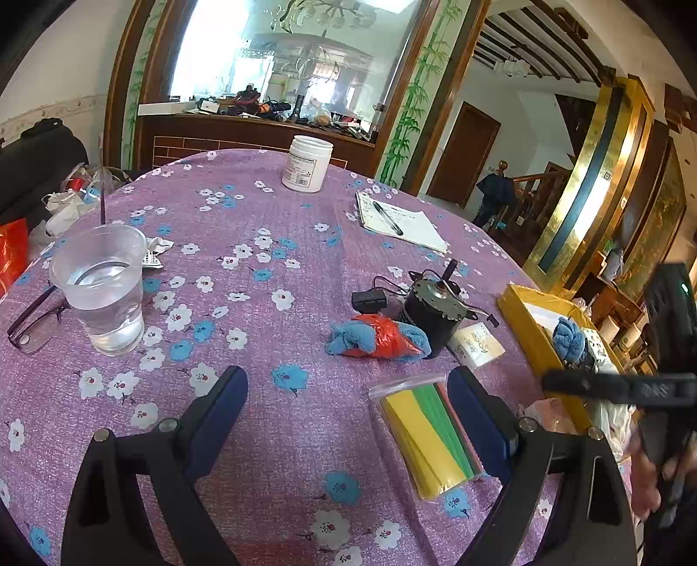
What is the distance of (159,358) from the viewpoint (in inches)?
6.09

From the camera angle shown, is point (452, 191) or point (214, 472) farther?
point (452, 191)

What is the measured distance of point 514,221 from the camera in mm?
3091

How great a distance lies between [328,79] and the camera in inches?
38.70

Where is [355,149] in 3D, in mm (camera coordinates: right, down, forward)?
(32, -660, 1100)

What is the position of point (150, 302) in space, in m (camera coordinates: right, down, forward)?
(-0.173, 0.008, 0.188)

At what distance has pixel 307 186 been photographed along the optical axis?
0.504 metres

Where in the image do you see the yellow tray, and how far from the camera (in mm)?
[519, 314], 326 mm

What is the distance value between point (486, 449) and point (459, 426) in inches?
3.98

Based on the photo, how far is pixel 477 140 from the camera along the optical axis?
4059 mm

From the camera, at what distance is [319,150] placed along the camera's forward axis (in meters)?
0.465

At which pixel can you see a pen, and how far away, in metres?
(387, 217), 0.515 metres

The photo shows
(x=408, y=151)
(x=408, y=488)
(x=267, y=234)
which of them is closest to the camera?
(x=408, y=488)

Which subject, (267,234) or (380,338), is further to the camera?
(267,234)

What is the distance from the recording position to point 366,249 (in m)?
0.381

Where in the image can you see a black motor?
(431, 309)

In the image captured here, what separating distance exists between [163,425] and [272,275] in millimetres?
218

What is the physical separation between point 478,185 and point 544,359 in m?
3.207

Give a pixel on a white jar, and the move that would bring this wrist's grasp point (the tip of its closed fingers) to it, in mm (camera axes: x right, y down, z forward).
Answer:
(307, 163), offset (-78, -286, 342)

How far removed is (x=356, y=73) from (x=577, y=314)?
1.316 metres

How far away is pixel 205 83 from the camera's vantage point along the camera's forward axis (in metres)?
0.932
